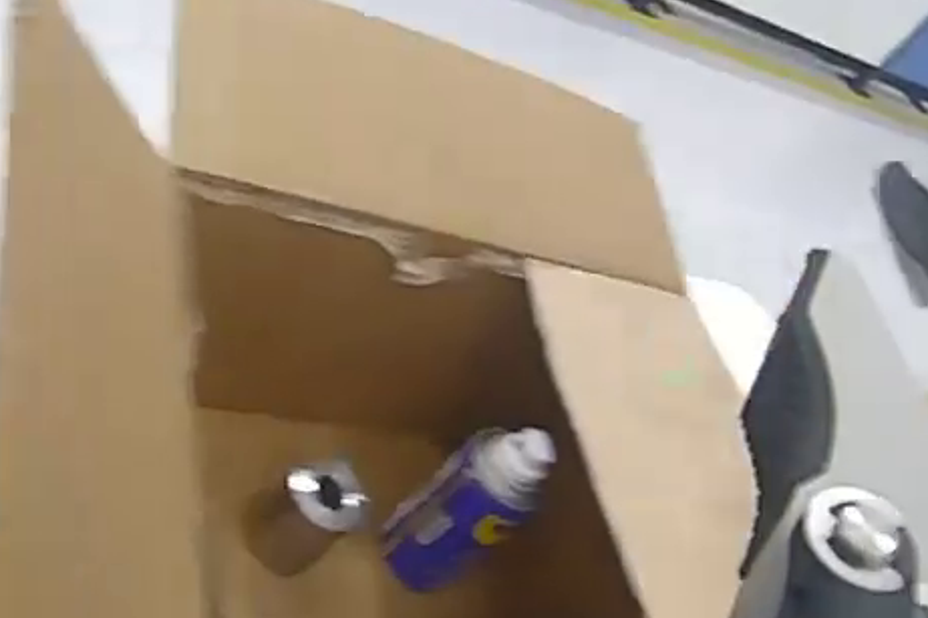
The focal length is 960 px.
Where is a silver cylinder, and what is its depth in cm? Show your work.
Location: (311, 516)
Opposite edges: (252, 553), (355, 475)
Apparent span = √((355 − 252)² + (553 − 475)²) = 129 px
True span ≈ 6.4 cm
Distance from the camera = focal length × true span ÷ apparent span = 960 × 6.4 ÷ 129 = 47.6 cm
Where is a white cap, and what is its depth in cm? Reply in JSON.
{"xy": [522, 457], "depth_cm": 44.8}
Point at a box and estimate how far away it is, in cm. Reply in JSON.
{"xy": [405, 276], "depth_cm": 45.0}
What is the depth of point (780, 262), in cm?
260.7
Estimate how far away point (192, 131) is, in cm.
39.7
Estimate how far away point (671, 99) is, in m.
3.023
